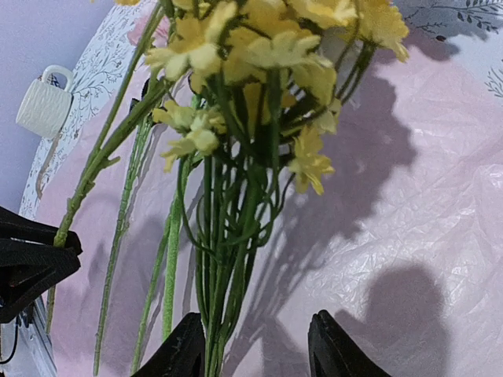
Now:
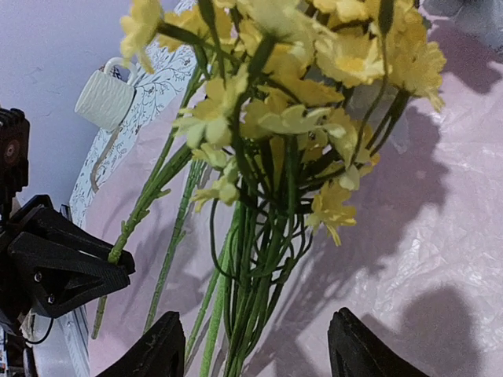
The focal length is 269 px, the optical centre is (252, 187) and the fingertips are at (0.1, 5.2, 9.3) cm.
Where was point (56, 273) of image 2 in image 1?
[3, 272]
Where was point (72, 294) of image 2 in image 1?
[22, 291]
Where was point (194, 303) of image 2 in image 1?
[141, 292]
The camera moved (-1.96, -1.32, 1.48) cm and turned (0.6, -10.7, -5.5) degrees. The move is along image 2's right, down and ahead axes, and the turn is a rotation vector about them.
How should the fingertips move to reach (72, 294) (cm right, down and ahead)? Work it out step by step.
In image 1: (22, 291)
Lens distortion: large, but it has little effect on this depth
With the camera's turn undone = (22, 291) rotated by (-0.6, 10.7, 5.5) degrees = (90, 263)
Disparity in y = 263 - 294 = -31 px
Pixels from centre = 263 - 187 = 76 px
Depth = (focal length * move down - pixels from centre * move ahead) / disparity = (269 * (-1.32) - 76 * 1.48) / (-31) = (-355.08 - 112.48) / (-31) = -467.56 / (-31) = 15.1 cm
Right of the camera ~ -12.9 cm
Down from the camera ~ 7.7 cm
From the fingertips = (right, down, depth) - fingertips = (-12.9, 7.7, 15.1) - (0.1, 5.2, 9.3) = (-13.0, 2.5, 5.8) cm
Between the fingers? no
